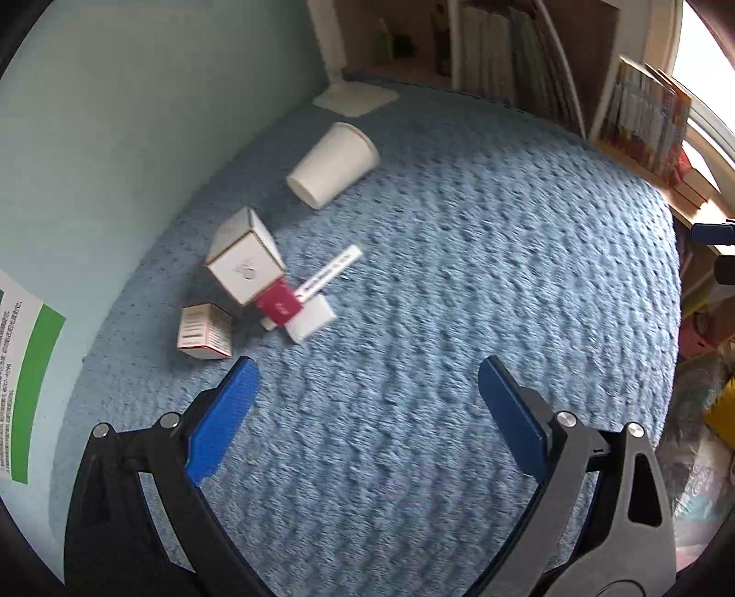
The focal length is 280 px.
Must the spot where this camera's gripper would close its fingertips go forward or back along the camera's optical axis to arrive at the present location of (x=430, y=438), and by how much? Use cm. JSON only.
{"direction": "forward", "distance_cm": 6.3}

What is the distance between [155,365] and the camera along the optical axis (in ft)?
0.841

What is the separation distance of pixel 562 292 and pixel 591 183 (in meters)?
0.196

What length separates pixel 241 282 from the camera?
205mm

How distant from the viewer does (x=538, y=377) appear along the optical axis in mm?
198

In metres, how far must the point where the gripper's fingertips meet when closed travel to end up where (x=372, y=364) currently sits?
0.102

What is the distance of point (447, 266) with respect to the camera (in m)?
0.258

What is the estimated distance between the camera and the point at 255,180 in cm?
36.6

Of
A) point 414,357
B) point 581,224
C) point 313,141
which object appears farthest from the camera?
point 313,141

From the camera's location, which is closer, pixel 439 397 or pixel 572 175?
pixel 439 397

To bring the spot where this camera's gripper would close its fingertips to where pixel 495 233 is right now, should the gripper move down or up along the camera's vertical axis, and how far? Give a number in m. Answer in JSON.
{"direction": "up", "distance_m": 0.090}

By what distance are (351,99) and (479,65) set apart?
0.788 feet

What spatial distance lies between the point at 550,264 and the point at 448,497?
23.2 centimetres

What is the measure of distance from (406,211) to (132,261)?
0.414 m

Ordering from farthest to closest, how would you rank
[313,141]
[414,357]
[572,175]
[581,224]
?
[313,141], [572,175], [581,224], [414,357]

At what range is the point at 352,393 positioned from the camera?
0.220m

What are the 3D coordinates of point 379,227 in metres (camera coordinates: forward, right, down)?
(0.289, 0.011, -0.062)

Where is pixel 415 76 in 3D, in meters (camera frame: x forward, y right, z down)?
(0.471, 0.098, -0.443)

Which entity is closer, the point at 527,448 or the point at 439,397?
the point at 527,448

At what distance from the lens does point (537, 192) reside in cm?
28.2

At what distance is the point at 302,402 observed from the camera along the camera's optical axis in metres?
0.219

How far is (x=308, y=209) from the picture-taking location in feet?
1.046

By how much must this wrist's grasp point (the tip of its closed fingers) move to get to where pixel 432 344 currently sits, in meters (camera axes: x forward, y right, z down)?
(0.097, 0.052, 0.012)

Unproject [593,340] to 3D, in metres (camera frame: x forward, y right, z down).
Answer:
(0.200, 0.208, 0.049)

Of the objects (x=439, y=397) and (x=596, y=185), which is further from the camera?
(x=596, y=185)

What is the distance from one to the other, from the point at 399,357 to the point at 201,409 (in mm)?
173

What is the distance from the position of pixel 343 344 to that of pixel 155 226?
0.362 metres
